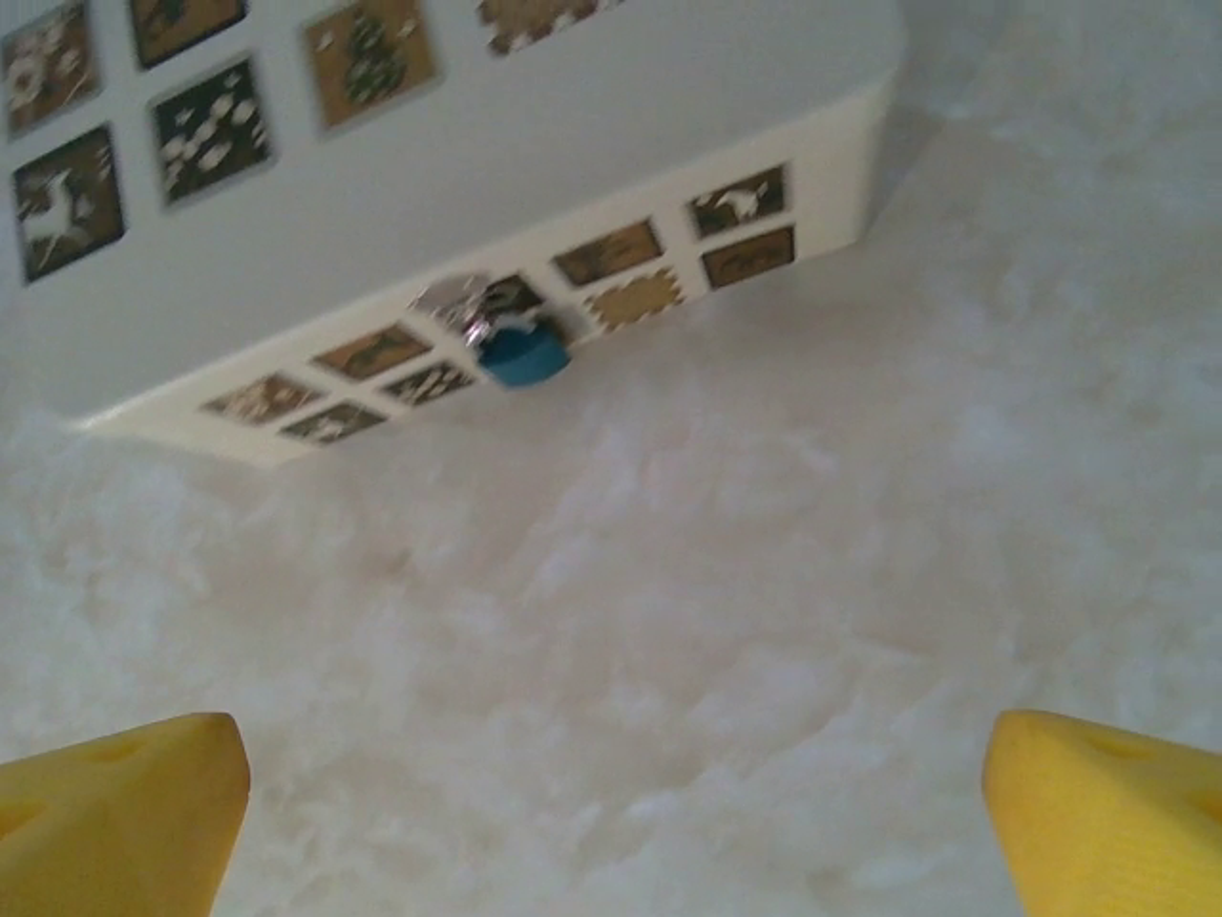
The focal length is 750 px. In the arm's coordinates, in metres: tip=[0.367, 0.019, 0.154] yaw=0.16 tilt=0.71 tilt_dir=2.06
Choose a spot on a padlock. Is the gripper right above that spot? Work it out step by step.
Padlock: pixel (520, 354)
Going straight down, the gripper lands at: (739, 678)
Offset right in the image ≈ -0.058 m
Offset up in the image ≈ 0.097 m
Image right, in the arm's axes = (cos(yaw), sin(yaw)) = (cos(0.16), sin(0.16)) = (0.987, 0.159)
Image up, in the arm's axes = (-sin(yaw), cos(yaw)) = (-0.159, 0.987)
Move = offset right × image right + offset up × image up = -0.058 × (0.987, 0.159) + 0.097 × (-0.159, 0.987) = (-0.073, 0.087) m
Goal = tip + move = (0.367, 0.019) + (-0.073, 0.087) = (0.294, 0.106) m
Distance to move = √((-0.073)² + 0.087²) = 0.114 m
Lined up (within 0.02 m)? 0.114 ≥ 0.02, so no
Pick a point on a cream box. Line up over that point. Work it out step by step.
Cream box: pixel (573, 134)
Going straight down, the gripper lands at: (739, 678)
Offset right in the image ≈ -0.025 m
Offset up in the image ≈ 0.129 m
Image right, in the arm's axes = (cos(yaw), sin(yaw)) = (cos(0.16), sin(0.16)) = (0.987, 0.159)
Image up, in the arm's axes = (-sin(yaw), cos(yaw)) = (-0.159, 0.987)
Move = offset right × image right + offset up × image up = -0.025 × (0.987, 0.159) + 0.129 × (-0.159, 0.987) = (-0.045, 0.123) m
Goal = tip + move = (0.367, 0.019) + (-0.045, 0.123) = (0.322, 0.142) m
Distance to move = √((-0.045)² + 0.123²) = 0.131 m
Lined up before the move (within 0.02 m)? 0.131 ≥ 0.02, so no
